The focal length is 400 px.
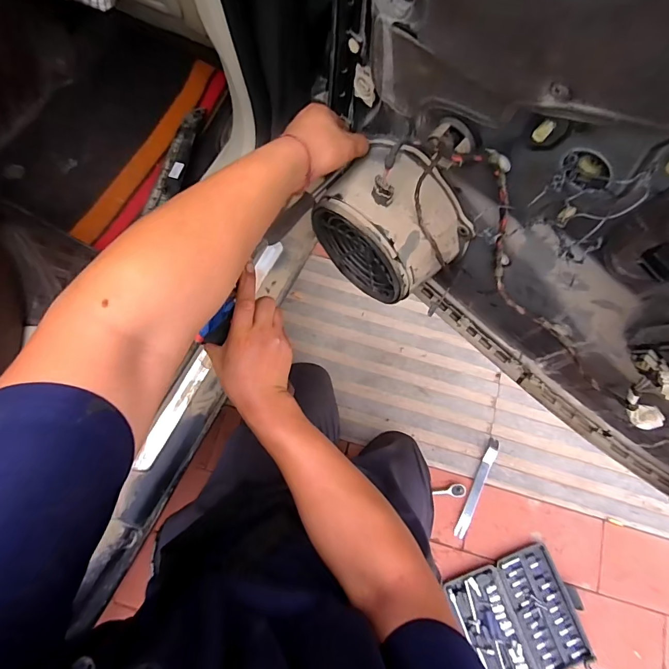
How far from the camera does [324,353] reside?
3.297 ft

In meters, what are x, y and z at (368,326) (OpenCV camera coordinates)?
(0.087, -0.020, 1.017)

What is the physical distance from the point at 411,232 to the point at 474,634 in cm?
87.2

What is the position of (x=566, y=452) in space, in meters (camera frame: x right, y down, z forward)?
(0.552, 0.281, 0.955)

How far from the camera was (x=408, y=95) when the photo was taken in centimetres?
36.9

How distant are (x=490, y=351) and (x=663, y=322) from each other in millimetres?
260

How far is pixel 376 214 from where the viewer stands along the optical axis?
17.34 inches

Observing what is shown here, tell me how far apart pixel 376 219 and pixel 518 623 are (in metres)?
0.919

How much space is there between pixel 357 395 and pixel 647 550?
2.458 ft

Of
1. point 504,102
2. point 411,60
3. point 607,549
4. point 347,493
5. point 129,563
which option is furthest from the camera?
point 607,549

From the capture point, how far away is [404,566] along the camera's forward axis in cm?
37.3

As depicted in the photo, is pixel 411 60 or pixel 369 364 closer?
pixel 411 60

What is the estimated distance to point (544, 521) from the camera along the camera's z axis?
92.9 centimetres

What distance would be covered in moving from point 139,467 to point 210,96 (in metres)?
0.777

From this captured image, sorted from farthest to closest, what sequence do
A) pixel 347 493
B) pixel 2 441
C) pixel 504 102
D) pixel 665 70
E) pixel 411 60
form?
pixel 347 493
pixel 411 60
pixel 504 102
pixel 665 70
pixel 2 441

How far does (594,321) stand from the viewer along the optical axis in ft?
1.458

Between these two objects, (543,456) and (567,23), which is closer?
(567,23)

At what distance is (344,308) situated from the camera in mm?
1041

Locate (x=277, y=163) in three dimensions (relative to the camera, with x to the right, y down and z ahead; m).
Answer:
(-0.050, -0.153, 0.357)

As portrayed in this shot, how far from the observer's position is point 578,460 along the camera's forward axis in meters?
0.952

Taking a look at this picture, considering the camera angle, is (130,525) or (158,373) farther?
(130,525)

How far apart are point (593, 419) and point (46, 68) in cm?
120.9

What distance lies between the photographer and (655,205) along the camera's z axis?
300 mm
